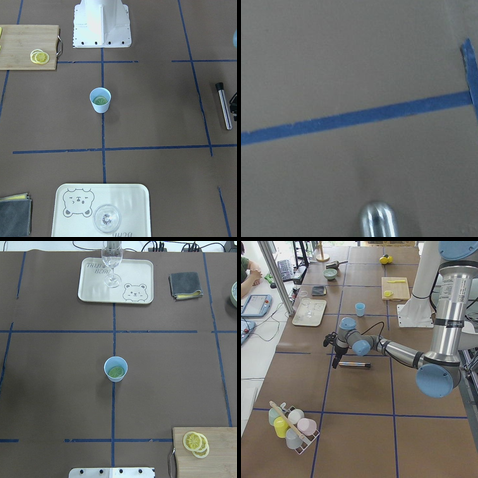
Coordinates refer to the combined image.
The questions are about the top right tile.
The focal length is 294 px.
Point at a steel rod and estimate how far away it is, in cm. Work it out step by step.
Location: (379, 230)
Opposite edges: (361, 230), (396, 226)
Apparent size = √((396 - 361)² + (230 - 226)²) = 35 px
Physical size ≈ 2.3 cm
Distance from the camera = focal length × physical size / apparent size = 294 × 2.3 / 35 = 19.3 cm
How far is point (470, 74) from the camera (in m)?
0.21
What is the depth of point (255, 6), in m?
0.24
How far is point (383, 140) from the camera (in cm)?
20.6
